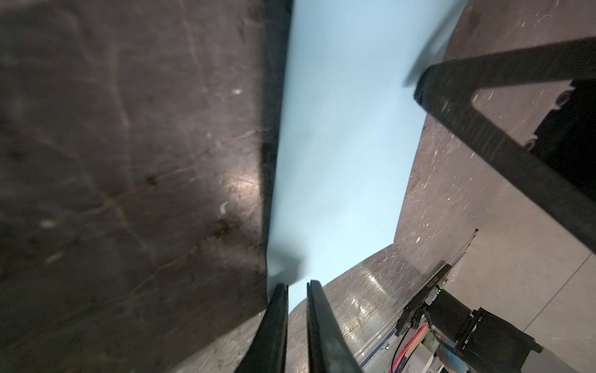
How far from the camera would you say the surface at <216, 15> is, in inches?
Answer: about 1.6 in
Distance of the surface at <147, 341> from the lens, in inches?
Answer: about 2.5 in
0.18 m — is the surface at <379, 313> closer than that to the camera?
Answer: no
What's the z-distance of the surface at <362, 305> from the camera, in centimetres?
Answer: about 18.7 cm
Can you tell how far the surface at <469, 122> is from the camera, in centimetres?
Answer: about 7.3 cm
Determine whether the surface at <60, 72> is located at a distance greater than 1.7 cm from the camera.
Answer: yes
